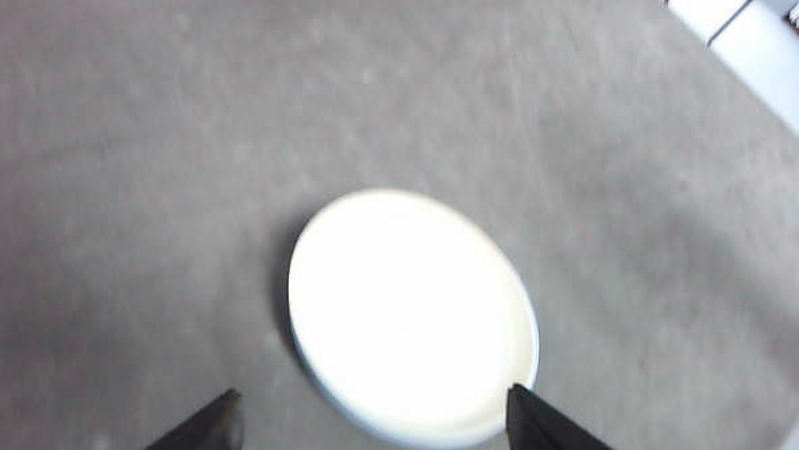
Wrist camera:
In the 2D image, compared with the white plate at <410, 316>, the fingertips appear lower.
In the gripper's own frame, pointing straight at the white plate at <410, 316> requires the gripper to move down.
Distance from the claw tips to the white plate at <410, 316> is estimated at 35.9 centimetres.
